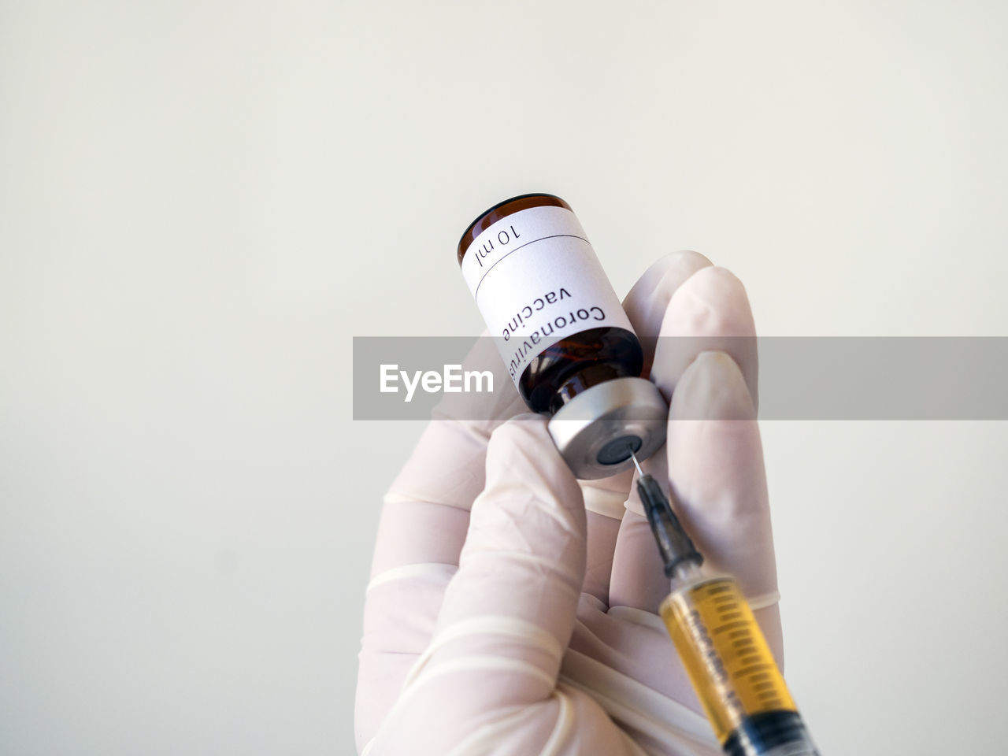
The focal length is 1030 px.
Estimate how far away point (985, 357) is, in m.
0.247
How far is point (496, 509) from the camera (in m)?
0.176
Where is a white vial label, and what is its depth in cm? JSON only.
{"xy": [539, 283], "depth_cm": 17.5}
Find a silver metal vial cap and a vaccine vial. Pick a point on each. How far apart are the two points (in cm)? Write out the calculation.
Silver metal vial cap: at (610, 427), depth ≈ 16.8 cm
Vaccine vial: at (562, 333), depth ≈ 17.2 cm
Difference across the image ≈ 1.7 cm
Depth difference = 17.2 - 16.8 = 0.4 cm
Distance = √(difference across the image² + depth difference²) = √(1.7² + 0.4²) = 1.7 cm
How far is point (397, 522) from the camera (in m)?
0.211
